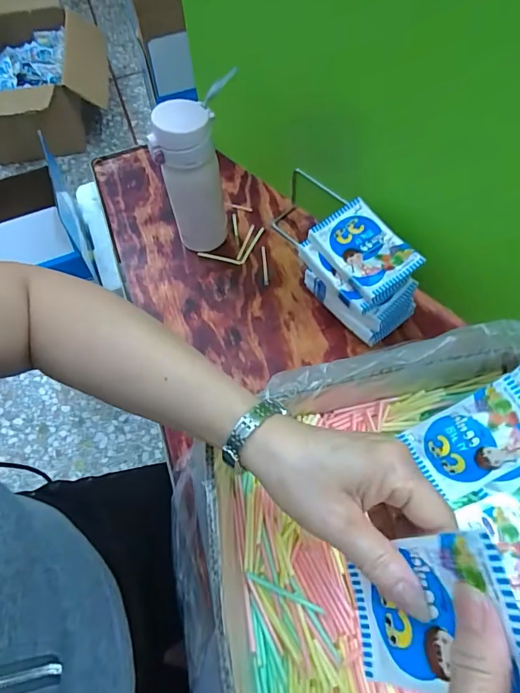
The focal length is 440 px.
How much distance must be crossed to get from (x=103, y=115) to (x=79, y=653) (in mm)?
1853

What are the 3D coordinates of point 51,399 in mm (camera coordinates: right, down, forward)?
(-571, 137, 1175)

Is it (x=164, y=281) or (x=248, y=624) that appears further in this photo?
(x=164, y=281)

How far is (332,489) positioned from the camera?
244 millimetres

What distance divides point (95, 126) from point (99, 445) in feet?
4.319

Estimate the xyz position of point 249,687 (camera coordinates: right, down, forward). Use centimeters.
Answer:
(-0.9, 23.6, 32.3)

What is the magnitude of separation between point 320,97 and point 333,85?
2.5cm

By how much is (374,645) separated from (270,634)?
0.115 m

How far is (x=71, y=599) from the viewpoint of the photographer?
13.75 inches

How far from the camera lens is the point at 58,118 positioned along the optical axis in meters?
1.334

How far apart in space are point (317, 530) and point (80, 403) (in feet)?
3.465

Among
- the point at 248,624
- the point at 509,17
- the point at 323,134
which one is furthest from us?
the point at 323,134

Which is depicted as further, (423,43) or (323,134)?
(323,134)

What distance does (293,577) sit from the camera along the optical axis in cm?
36.4

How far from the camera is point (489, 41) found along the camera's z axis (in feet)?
1.569

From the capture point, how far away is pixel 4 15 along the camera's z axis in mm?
1640

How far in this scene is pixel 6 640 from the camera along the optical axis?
21.4 cm

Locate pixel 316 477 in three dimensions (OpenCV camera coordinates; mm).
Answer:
(29, 69, 247)

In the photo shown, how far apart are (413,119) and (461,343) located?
36.7cm

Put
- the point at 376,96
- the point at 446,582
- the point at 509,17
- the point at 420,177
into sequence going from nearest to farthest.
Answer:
the point at 446,582
the point at 509,17
the point at 376,96
the point at 420,177

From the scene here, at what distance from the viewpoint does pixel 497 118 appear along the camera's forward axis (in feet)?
1.966

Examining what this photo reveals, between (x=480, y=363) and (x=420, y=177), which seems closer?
(x=480, y=363)

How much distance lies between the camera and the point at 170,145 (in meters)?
0.460
